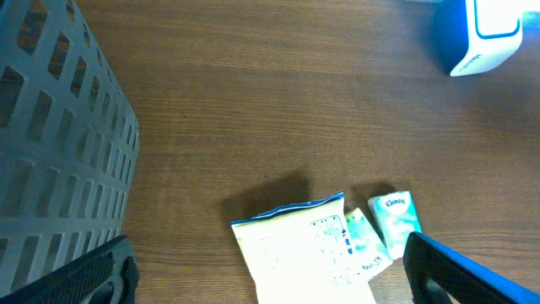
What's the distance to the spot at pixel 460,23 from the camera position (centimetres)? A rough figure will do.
39 cm
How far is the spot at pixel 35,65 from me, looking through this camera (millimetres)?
145 mm
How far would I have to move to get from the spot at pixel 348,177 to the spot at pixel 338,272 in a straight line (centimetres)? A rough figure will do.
12 cm
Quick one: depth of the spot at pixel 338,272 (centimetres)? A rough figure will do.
31 cm
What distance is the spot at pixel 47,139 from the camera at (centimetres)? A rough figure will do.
16 cm
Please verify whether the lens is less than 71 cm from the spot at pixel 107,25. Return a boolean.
True
